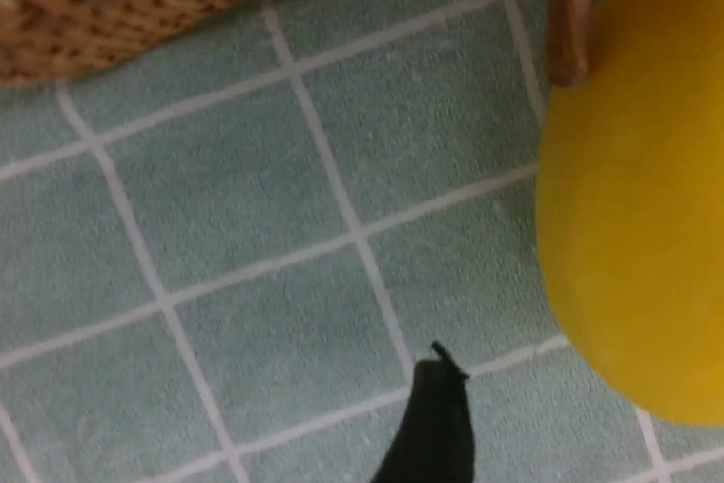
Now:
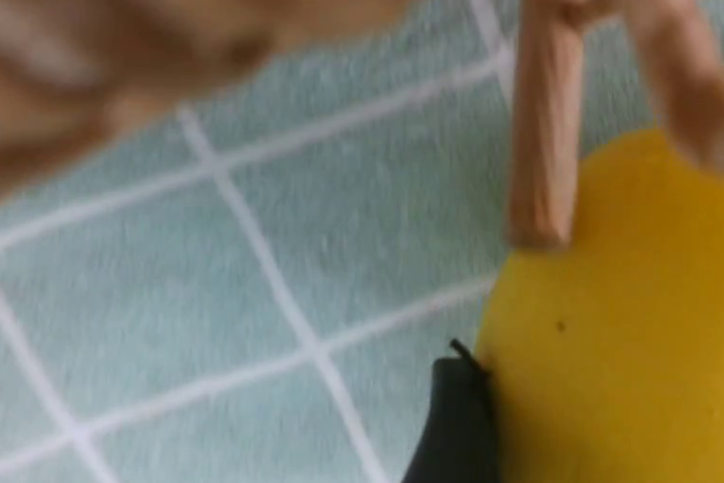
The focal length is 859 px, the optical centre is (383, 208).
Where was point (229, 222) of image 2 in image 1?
[297, 120]
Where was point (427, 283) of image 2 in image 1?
[451, 175]
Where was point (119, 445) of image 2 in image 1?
[198, 314]
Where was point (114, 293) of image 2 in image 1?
[204, 178]
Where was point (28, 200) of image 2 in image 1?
[145, 99]
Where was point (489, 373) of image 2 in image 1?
on the gripper
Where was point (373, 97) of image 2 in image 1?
[411, 21]
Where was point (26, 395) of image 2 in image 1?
[127, 265]
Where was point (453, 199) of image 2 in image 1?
[472, 105]
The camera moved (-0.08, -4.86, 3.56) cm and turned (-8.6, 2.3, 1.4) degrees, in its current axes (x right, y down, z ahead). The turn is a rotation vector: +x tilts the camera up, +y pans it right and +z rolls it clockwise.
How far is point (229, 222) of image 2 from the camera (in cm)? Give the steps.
Match in image 1: (297, 120)
Lens distortion: small
With the camera's turn undone = (297, 120) rotated by (8.6, -2.3, -1.4) degrees = (255, -11)
Disparity in y = -11 − 222 = -233 px
Pixels from centre = -11 − 208 = -219 px
Depth = (focal length × move down − pixels from centre × move ahead) / disparity = (859 × (-4.86) − (-219) × 3.56) / (-233) = (-4174.74 − (-779.64)) / (-233) = -3395.1 / (-233) = 14.6 cm
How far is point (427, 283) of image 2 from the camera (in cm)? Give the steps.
Match in image 1: (451, 175)
Lens distortion: small
With the camera's turn undone = (451, 175) rotated by (8.6, -2.3, -1.4) degrees = (415, 43)
Disparity in y = 43 − 283 = -240 px
Pixels from centre = 43 − 208 = -165 px
Depth = (focal length × move down − pixels from centre × move ahead) / disparity = (859 × (-4.86) − (-165) × 3.56) / (-240) = (-4174.74 − (-587.4)) / (-240) = -3587.34 / (-240) = 14.9 cm
